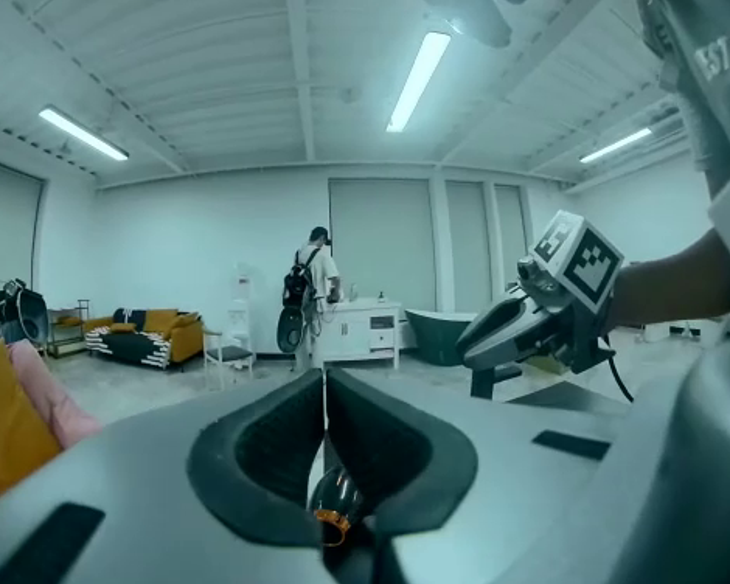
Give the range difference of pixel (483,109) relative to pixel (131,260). Around -0.53 meters, I think.
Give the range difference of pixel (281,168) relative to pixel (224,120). Around 1.06 meters, I think.
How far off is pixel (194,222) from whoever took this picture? Roughly 2.74 meters.
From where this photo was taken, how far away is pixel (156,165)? Roughly 2.36 meters.
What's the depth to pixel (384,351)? Maybe 2.91 meters.
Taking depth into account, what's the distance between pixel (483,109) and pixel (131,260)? About 5.26 meters apart.
